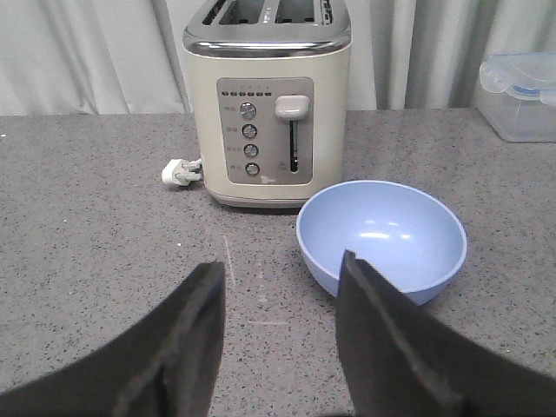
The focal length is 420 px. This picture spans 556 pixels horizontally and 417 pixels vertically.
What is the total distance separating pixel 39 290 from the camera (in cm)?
37.5

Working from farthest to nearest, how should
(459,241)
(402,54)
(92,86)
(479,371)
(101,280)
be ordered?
1. (92,86)
2. (402,54)
3. (101,280)
4. (459,241)
5. (479,371)

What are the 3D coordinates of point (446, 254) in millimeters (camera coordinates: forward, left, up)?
(342, -134, -52)

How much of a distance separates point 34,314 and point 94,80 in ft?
1.27

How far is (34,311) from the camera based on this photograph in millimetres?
357

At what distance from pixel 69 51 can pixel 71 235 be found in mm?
316

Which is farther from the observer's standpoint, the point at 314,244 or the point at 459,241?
the point at 314,244

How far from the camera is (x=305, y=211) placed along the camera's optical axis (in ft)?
1.20

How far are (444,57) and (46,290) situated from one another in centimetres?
57.1

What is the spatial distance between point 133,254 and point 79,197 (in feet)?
0.42

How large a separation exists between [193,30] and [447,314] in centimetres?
31.5

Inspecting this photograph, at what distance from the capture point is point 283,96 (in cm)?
35.5

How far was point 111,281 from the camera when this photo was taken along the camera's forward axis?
0.38 metres

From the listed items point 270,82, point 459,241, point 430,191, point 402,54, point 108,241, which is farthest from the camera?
point 402,54

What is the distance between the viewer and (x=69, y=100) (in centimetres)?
64.6

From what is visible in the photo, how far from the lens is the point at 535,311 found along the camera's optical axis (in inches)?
13.37

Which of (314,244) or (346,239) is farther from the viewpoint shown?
(346,239)

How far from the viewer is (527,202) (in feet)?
1.47

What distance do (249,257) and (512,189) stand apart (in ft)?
0.97

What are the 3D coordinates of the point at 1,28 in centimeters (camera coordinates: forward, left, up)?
(58.6, 37.9, 22.0)

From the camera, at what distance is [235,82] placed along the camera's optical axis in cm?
35.6

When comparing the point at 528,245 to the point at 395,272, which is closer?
the point at 395,272

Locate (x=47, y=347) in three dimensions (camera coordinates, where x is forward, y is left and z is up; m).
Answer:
(0.329, 0.177, -0.121)
